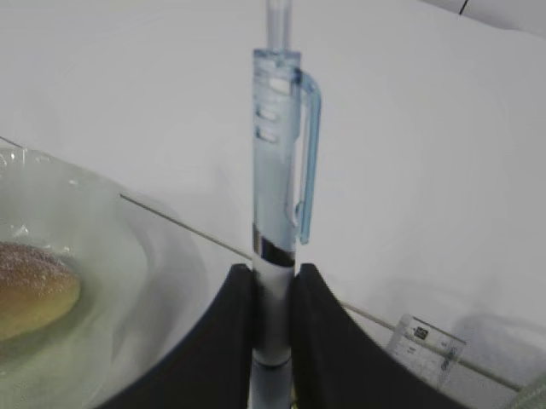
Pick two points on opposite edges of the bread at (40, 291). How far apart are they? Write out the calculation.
True span ≈ 5.1 cm
Edge pixels: (40, 250), (40, 328)
Apparent span = 328 - 250 = 78 px
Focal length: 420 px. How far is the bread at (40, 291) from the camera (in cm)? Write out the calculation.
Depth = focal length × true span / apparent span = 420 × 5.1 / 78 = 27.5 cm
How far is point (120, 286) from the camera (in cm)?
28.7
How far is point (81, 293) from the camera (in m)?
0.307
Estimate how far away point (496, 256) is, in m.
0.393
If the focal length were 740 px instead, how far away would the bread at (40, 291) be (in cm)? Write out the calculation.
Depth = focal length × true span / apparent span = 740 × 5.1 / 78 = 48.4 cm
